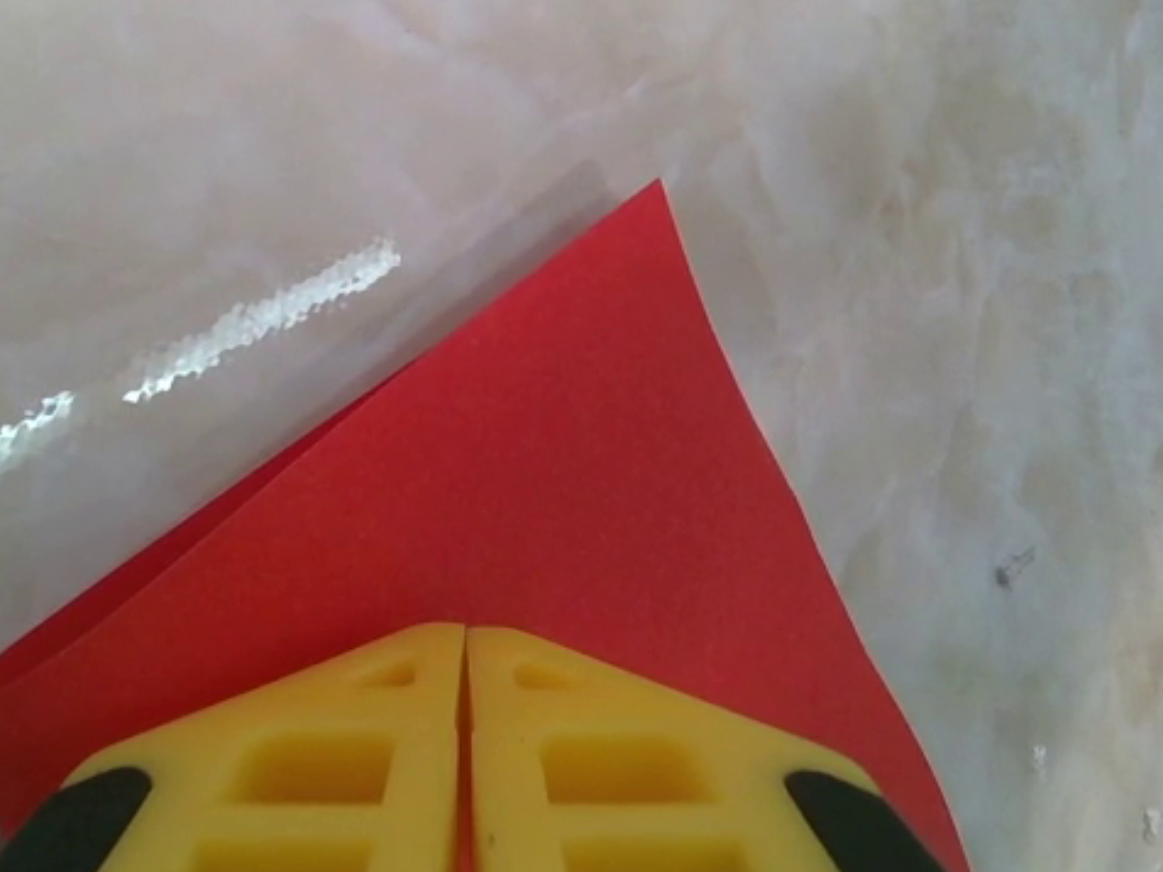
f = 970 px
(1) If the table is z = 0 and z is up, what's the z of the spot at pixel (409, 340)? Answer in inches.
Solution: Its height is 0.0 inches.
